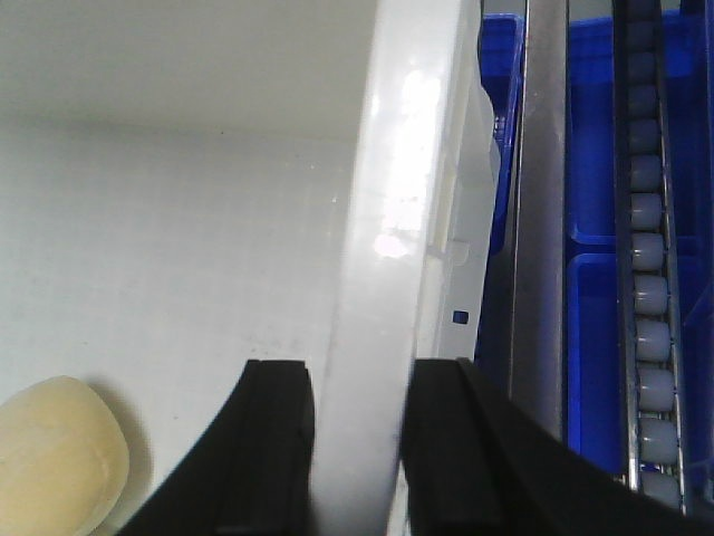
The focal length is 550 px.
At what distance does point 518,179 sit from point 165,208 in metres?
0.238

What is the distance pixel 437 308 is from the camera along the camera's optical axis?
0.570 feet

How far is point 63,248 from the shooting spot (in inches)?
14.78

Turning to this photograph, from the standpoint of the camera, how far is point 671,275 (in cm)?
41.2

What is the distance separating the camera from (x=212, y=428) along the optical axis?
0.289 feet

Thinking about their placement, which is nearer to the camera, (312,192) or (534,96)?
(312,192)

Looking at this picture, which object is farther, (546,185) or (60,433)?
(546,185)

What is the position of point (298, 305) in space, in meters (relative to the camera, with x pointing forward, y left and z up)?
(0.325, 0.035, -0.032)

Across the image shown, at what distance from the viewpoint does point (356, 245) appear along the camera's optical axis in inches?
3.94

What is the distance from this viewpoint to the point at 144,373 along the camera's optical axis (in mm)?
345

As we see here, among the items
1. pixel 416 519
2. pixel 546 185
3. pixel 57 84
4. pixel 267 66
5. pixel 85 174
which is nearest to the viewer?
pixel 416 519

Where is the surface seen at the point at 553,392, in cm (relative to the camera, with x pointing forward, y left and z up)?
(36.9, -13.0, -9.4)

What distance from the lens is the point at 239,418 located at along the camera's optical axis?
0.090m

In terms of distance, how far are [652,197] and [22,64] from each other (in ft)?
1.442

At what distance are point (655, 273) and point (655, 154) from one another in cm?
10.4

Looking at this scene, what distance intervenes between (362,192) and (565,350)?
0.991ft

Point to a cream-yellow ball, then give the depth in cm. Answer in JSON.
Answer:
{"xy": [57, 462], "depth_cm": 27.1}

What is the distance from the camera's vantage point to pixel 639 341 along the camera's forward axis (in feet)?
1.313
